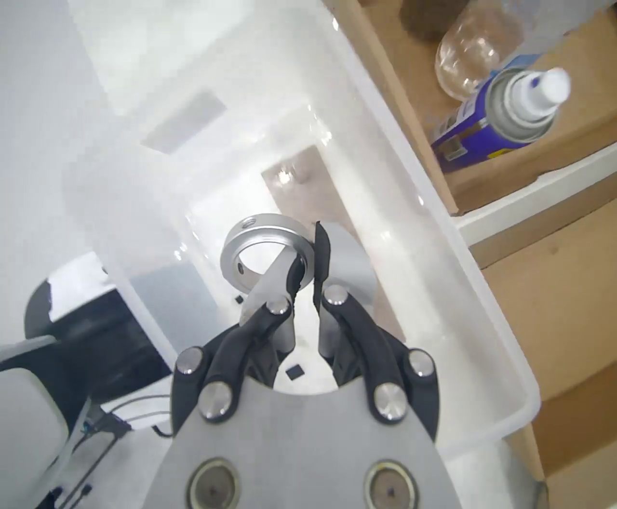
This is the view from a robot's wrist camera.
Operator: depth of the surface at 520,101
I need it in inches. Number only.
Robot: 4.2
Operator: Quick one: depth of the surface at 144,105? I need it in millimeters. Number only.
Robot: 129
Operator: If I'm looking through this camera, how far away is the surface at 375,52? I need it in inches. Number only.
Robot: 5.6
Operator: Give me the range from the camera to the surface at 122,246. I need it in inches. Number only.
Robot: 6.4
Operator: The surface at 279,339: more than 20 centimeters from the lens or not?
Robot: no
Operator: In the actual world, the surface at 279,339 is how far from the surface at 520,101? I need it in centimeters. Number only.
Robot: 16.1
